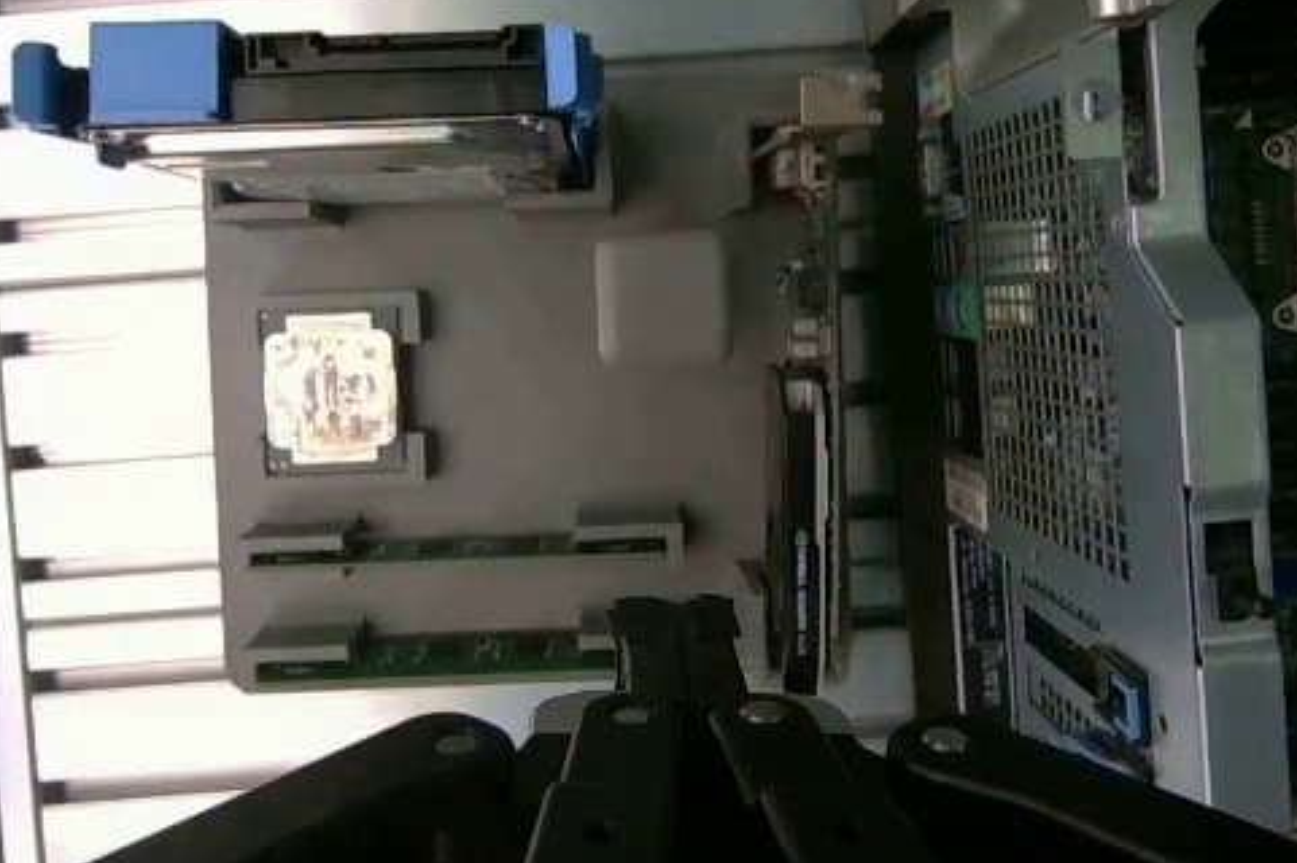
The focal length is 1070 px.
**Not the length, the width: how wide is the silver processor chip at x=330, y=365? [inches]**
That'd be about 1.7in.

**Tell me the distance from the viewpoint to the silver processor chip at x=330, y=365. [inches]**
Close to 13.8in.

